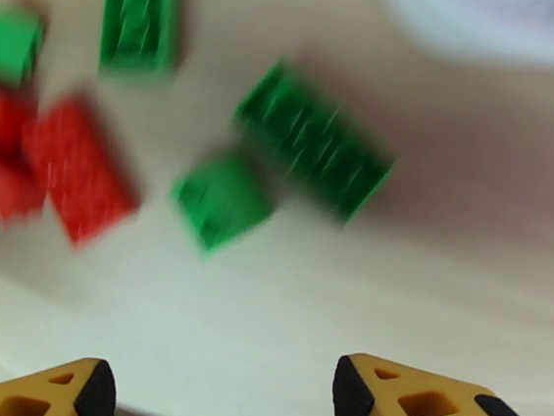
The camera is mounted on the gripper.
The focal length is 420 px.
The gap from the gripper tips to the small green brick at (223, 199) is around 7.9 centimeters.
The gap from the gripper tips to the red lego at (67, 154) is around 12.5 centimeters.
